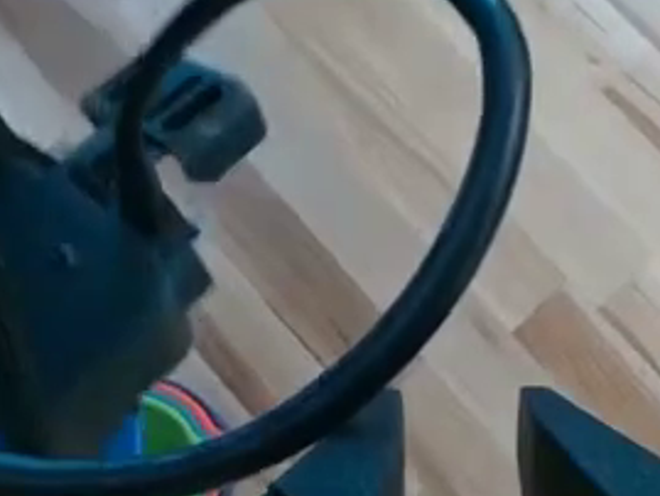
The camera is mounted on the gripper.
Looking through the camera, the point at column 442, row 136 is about 0.450m away.
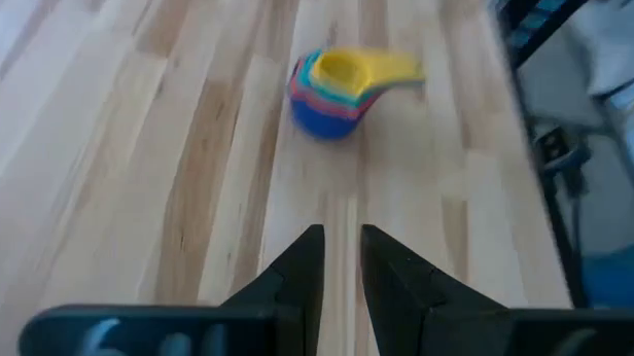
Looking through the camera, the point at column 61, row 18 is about 0.366m away.
